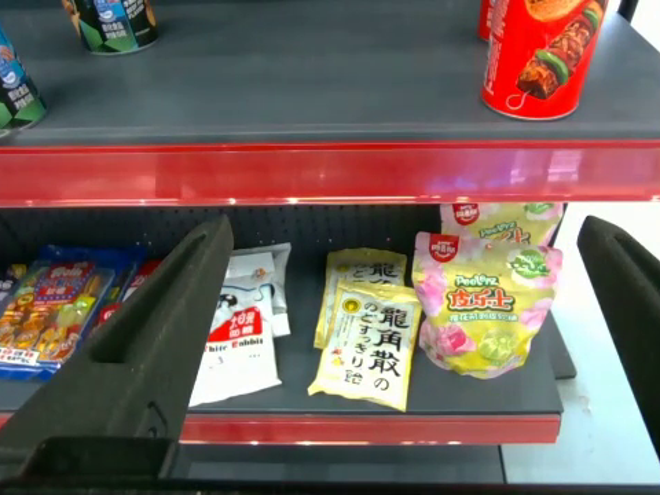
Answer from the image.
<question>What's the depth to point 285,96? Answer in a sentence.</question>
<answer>The camera is 33.6 cm from point 285,96.</answer>
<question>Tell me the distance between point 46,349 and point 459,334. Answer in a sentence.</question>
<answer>It's about 59.6 cm.</answer>
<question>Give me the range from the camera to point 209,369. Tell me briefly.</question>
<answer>Looks like 65.3 cm.</answer>
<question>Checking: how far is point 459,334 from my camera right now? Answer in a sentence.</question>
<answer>It's roughly 59.8 cm from the lens.</answer>
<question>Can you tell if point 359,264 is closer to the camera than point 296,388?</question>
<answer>No</answer>
